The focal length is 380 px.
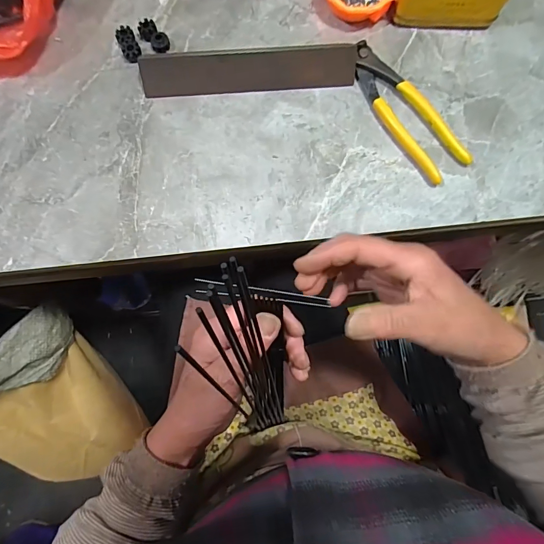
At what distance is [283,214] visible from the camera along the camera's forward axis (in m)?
0.380

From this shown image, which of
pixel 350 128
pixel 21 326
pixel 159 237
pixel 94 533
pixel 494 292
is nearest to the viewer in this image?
pixel 94 533

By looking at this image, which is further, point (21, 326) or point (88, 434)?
point (88, 434)

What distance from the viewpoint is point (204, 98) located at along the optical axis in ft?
1.314

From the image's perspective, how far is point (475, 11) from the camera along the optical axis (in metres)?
0.418

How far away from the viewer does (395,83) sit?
41.2 cm

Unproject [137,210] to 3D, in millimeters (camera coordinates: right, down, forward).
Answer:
(-134, -61, 370)

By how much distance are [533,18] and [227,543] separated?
59.2 cm

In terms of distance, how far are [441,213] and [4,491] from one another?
53.49 inches

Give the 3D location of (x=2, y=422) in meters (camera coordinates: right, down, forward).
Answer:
(-0.530, 0.296, 0.708)

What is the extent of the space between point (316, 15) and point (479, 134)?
0.218 metres

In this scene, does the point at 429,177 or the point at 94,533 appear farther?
the point at 429,177

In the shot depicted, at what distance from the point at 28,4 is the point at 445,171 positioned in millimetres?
435

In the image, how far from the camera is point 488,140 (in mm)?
416

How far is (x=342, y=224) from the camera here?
15.08 inches

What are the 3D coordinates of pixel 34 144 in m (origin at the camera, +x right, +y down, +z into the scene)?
(-0.243, -0.130, 0.374)

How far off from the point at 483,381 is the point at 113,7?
1.694ft

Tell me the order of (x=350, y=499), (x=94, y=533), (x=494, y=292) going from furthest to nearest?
(x=494, y=292), (x=94, y=533), (x=350, y=499)

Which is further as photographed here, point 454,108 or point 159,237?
point 454,108

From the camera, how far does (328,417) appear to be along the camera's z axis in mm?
487

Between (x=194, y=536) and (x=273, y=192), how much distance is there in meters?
0.292

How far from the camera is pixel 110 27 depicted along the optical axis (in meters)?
0.408

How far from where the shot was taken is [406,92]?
1.338 ft
